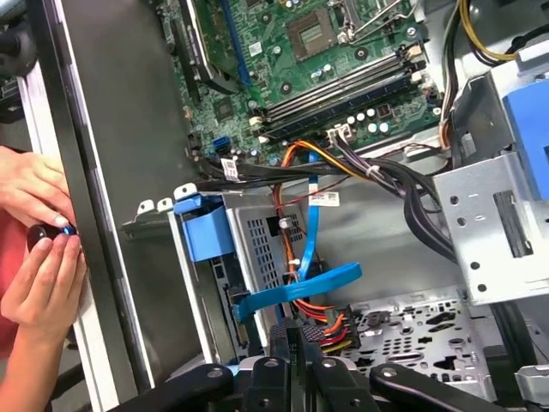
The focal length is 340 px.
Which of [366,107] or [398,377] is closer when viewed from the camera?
[398,377]

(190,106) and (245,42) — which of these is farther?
(190,106)

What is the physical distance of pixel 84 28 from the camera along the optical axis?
0.258 metres

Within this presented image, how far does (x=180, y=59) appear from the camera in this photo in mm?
375

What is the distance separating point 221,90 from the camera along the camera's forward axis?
12.52 inches

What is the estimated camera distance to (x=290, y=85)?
33.4 cm

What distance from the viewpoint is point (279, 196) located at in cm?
28.7

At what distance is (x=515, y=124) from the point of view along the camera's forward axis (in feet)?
0.448

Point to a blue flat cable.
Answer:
(295, 288)

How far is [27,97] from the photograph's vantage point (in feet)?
1.716

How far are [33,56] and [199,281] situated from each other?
505 mm

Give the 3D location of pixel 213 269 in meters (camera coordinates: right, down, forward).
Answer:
(-0.037, 0.037, 0.215)

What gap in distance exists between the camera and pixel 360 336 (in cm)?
27.0

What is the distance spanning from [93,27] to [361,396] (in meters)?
0.315

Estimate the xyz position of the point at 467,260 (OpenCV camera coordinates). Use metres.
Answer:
(0.087, 0.023, 0.151)

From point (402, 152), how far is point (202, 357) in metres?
0.243

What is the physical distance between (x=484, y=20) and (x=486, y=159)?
0.154m

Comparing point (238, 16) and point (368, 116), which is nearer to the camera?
point (368, 116)

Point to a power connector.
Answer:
[328,327]
